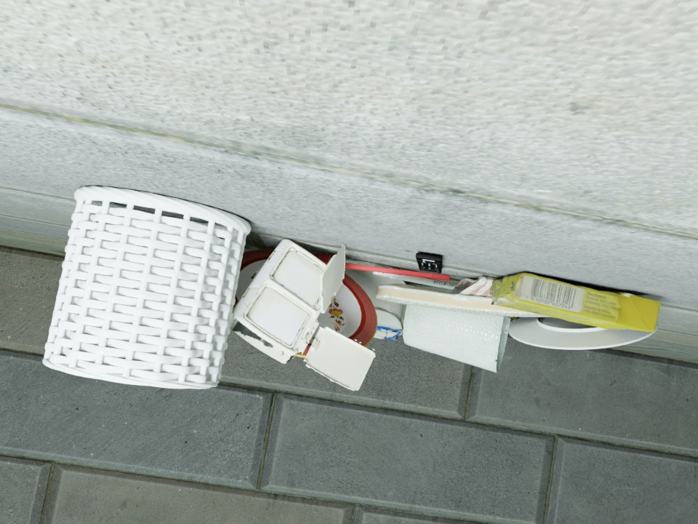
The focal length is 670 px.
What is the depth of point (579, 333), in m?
0.96
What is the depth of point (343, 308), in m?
0.91
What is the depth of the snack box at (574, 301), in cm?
83.9
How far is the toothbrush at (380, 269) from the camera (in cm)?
97.0
